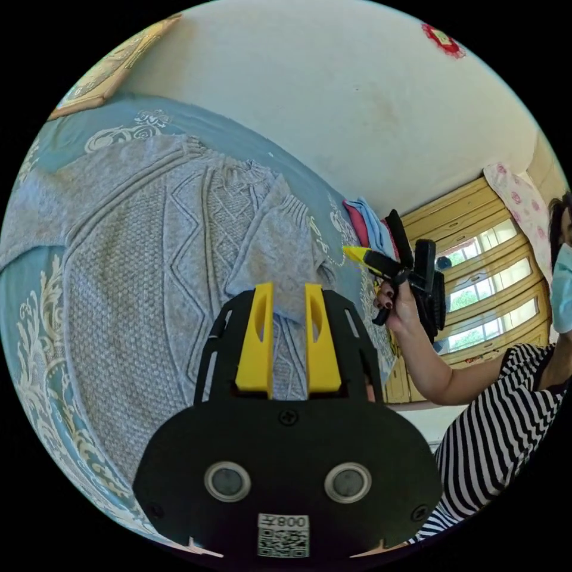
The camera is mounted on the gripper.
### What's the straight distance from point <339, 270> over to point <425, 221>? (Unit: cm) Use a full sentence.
The vector from point <339, 270> to point <425, 221> has a length of 123.7 cm.

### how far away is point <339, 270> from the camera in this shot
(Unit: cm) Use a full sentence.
Looking through the camera, point <339, 270> is about 41.9 cm away.

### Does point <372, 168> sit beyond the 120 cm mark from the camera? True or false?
False.

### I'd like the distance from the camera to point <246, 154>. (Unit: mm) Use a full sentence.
In this image, the depth of point <246, 154> is roughly 296 mm.

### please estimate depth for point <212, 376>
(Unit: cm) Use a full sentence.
The distance between the lens and point <212, 376> is 6.4 cm.

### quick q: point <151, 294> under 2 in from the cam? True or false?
False.

